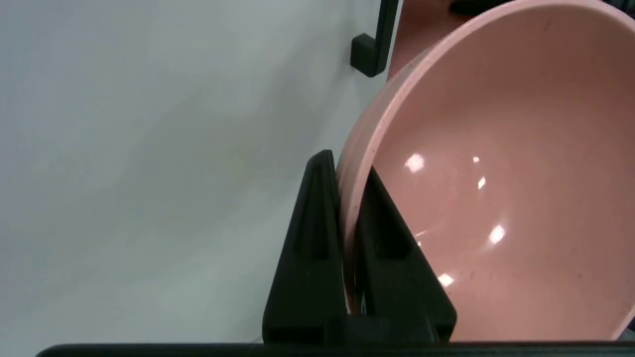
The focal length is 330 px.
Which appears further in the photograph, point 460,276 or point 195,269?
point 195,269

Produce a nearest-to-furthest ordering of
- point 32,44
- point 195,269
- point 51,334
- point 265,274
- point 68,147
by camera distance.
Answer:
point 32,44
point 68,147
point 51,334
point 195,269
point 265,274

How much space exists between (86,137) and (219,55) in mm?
69

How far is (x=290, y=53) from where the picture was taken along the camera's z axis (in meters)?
0.18

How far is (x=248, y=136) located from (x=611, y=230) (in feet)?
0.63

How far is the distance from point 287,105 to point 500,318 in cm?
16.6

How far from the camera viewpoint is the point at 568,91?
132 millimetres

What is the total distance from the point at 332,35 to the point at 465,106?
0.323 feet

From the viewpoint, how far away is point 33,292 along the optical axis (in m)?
0.17

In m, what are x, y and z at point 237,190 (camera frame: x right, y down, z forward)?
(-0.056, 0.005, 0.233)

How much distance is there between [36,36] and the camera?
0.11m

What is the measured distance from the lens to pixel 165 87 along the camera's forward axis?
5.87 inches

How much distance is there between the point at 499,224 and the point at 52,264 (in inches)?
9.12

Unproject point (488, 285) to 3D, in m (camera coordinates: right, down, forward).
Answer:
(0.085, 0.050, 0.159)

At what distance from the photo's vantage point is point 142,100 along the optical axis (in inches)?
5.74

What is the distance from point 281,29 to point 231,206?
0.420 feet

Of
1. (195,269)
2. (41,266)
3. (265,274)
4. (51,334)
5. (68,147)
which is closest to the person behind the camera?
(68,147)

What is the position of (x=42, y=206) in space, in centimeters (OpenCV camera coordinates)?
(-12.5, 1.1, 14.7)

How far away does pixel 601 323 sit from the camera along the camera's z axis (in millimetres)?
145

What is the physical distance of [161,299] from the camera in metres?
0.26

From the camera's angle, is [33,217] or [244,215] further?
[244,215]

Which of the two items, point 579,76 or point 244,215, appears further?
point 244,215

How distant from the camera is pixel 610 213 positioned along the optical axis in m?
0.15
